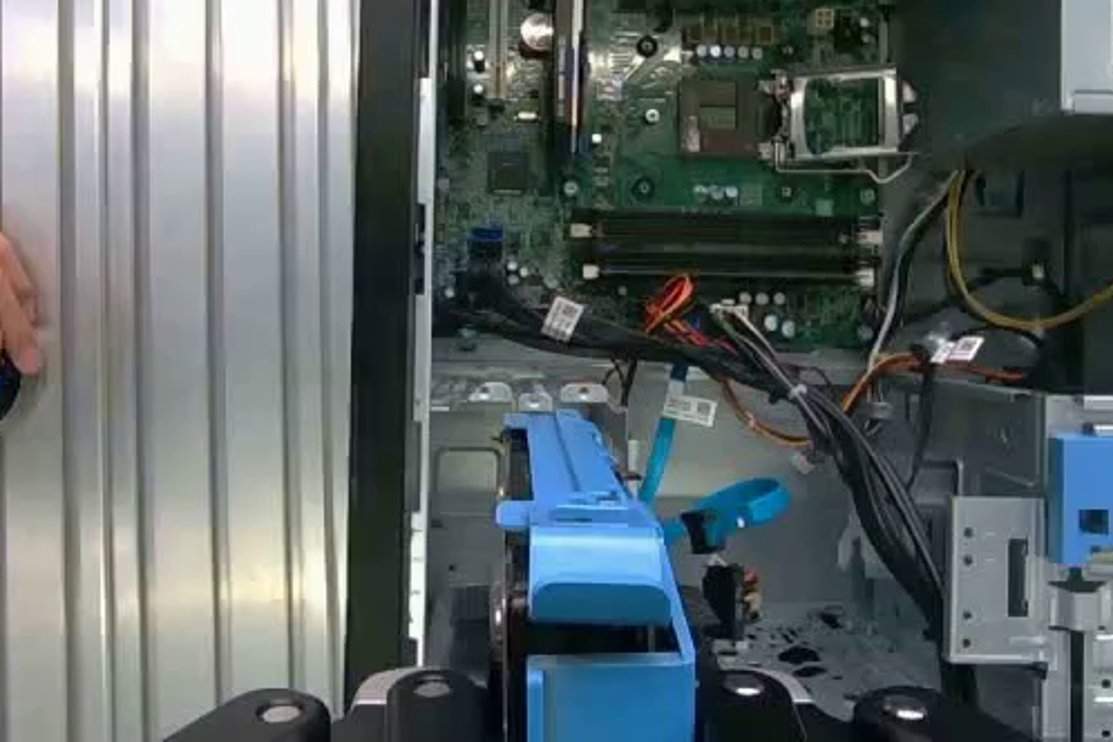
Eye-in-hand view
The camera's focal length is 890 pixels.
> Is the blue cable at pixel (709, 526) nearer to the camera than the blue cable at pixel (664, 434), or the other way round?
blue cable at pixel (709, 526)
